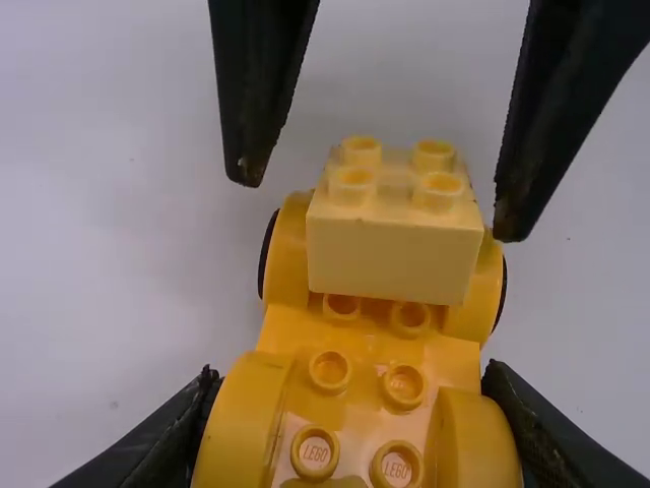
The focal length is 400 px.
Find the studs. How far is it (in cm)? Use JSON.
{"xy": [316, 452], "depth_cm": 7.7}
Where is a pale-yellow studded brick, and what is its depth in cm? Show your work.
Location: (393, 250)
Edges: (308, 210), (484, 227)
Span in the image = sqrt((484 - 308)**2 + (227 - 210)**2) = 177 px
Actual span ~ 3.3 cm
Distance from the camera = focal length * actual span / span in the image = 400 * 3.3 / 177 = 7.5 cm
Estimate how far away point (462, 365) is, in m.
0.09
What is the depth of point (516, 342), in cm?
11.6
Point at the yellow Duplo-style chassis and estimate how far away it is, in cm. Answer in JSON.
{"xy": [387, 351], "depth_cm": 9.1}
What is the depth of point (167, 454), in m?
0.06
